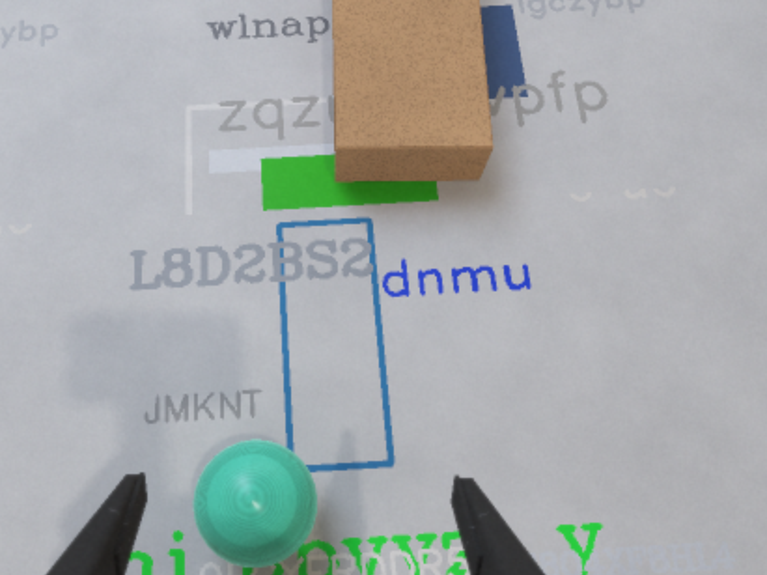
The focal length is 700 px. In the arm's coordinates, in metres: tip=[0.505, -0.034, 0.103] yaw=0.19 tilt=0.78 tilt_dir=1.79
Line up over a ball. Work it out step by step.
Ball: pixel (254, 503)
Going straight down, the gripper lands at: (306, 506)
Offset right in the picture ≈ -0.016 m
Offset up in the picture ≈ 0.001 m
Picture right, in the arm's axes = (cos(yaw), sin(yaw)) = (cos(0.19), sin(0.19)) = (0.982, 0.189)
Picture up, in the arm's axes = (-sin(yaw), cos(yaw)) = (-0.189, 0.982)
Move = offset right × picture right + offset up × picture up = -0.016 × (0.982, 0.189) + 0.001 × (-0.189, 0.982) = (-0.016, -0.002) m
Target = tip + move = (0.505, -0.034) + (-0.016, -0.002) = (0.489, -0.036) m
Distance to move = √((-0.016)² + (-0.002)²) = 0.016 m
Already lined up (within 0.02 m)? 0.016 < 0.02, so yes
